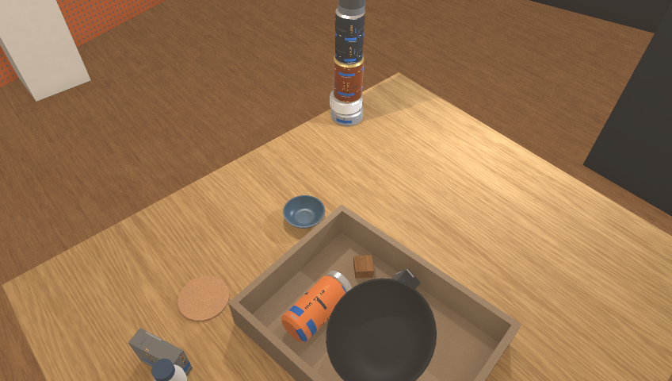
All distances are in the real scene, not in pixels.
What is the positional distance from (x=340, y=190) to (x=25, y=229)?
148.7 centimetres

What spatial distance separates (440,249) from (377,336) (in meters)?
0.278

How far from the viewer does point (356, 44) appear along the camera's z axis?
1092 mm

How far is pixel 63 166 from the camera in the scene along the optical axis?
2.142m

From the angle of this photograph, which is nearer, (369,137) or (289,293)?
(289,293)

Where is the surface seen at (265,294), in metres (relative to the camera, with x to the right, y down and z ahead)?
(-0.132, 0.192, 0.886)

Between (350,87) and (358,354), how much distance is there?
2.138ft

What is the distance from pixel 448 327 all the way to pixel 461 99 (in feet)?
6.045

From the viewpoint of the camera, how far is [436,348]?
0.845 meters

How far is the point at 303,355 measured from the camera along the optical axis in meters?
0.834

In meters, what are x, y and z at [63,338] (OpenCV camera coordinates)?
(-0.488, 0.265, 0.855)

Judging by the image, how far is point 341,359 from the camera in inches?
30.40

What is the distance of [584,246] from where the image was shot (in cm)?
100.3

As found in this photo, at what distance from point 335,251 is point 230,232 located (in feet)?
0.757

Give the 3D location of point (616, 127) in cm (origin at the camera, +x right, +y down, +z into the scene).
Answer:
(115.8, -26.0, 197.1)

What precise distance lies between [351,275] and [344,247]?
0.231 feet

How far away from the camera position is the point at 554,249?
0.997 meters

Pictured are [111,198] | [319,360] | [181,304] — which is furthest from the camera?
[111,198]

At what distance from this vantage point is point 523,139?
2297 mm

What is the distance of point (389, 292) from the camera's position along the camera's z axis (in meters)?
0.804

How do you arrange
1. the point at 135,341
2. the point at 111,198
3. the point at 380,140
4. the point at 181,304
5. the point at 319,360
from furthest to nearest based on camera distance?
the point at 111,198
the point at 380,140
the point at 181,304
the point at 319,360
the point at 135,341

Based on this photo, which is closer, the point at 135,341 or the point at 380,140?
the point at 135,341
